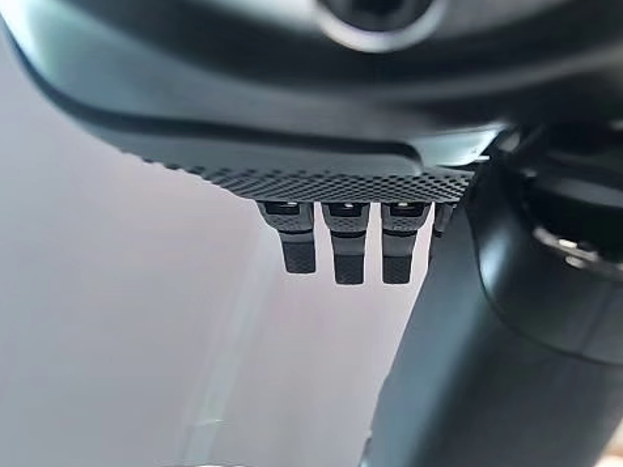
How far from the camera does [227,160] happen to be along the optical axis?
7.0cm

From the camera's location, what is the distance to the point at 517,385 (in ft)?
0.182

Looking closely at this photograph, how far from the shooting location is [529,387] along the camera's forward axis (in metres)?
0.055

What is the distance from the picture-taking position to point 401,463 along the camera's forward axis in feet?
0.228

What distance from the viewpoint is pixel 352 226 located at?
0.150 m

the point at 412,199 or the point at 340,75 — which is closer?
the point at 340,75

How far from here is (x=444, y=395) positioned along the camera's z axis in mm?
60

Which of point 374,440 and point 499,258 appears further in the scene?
point 374,440

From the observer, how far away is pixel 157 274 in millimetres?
710

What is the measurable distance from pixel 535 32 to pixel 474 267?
31 millimetres

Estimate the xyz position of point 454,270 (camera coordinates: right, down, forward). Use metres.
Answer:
(0.023, 0.006, 0.061)

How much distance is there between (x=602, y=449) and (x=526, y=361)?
2.1cm

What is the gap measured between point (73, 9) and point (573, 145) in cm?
6.4

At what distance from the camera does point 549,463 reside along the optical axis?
58 millimetres

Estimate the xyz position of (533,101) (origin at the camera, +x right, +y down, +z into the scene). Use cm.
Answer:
(2.8, -1.7, 4.9)

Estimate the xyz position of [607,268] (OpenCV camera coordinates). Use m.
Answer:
(0.041, 0.005, 0.049)

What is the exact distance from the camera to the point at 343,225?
0.150m

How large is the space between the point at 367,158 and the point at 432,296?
26 mm

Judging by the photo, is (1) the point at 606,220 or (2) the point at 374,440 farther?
(2) the point at 374,440

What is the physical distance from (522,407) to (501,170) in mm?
38

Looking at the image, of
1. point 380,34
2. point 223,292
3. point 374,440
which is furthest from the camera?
point 223,292

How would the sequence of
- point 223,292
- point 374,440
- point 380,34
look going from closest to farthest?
point 380,34, point 374,440, point 223,292

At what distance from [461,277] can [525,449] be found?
0.103 ft
